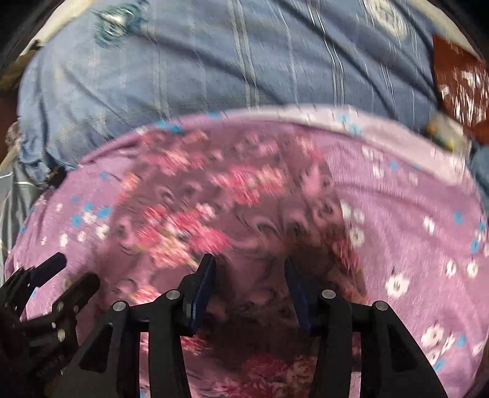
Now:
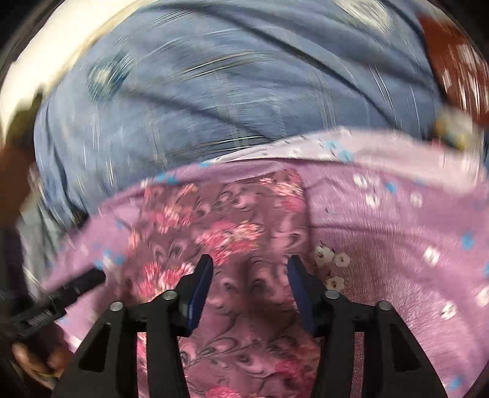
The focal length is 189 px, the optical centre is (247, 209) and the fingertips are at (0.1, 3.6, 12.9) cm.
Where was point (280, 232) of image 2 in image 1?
[310, 177]
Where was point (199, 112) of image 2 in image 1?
[216, 66]
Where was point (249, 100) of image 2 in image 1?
[268, 64]
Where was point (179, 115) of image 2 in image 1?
[194, 67]
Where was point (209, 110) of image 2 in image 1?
[227, 65]
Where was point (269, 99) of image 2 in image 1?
[287, 66]
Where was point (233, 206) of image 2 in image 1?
[253, 152]
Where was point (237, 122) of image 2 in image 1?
[252, 81]
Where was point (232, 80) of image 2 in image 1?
[254, 42]
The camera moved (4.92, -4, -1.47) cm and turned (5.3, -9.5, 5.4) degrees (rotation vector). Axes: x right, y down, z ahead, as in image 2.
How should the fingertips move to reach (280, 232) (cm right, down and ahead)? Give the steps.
Same point in image 1: (310, 177)
Lens distortion: small
Corrected for the turn = (310, 177) rotated by (-5.3, 9.5, -5.4) degrees = (343, 186)
Disparity in x = 343 − 280 = 63 px
Pixels from centre = 343 − 247 = 96 px
Depth = (focal length × move right − pixels from centre × move ahead) / disparity = (189 × 4.92 − 96 × (-1.47)) / 63 = (929.88 − (-141.12)) / 63 = 1071 / 63 = 17.0 cm
Right of the camera = (x − centre x) × depth / focal length = (280 − 247) × 17.0 / 189 = 3.0 cm
Down from the camera = (y − centre y) × depth / focal length = (232 − 209) × 17.0 / 189 = 2.1 cm
Offset = (right, down, depth) − fingertips = (3.0, 2.1, 17.0) − (0.1, 3.6, 12.9) = (2.9, -1.5, 4.1) cm
Would closing now pinch that exact spot? no
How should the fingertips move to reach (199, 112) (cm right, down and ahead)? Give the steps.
Same point in image 1: (216, 66)
Lens distortion: too large to triangulate
Estimated depth ≈ 27.0 cm
Right of the camera ≈ -7.7 cm
Down from the camera ≈ -15.7 cm
Offset = (right, down, depth) − fingertips = (-7.7, -15.7, 27.0) − (0.1, 3.6, 12.9) = (-7.8, -19.3, 14.1) cm
Would closing now pinch that exact spot? no
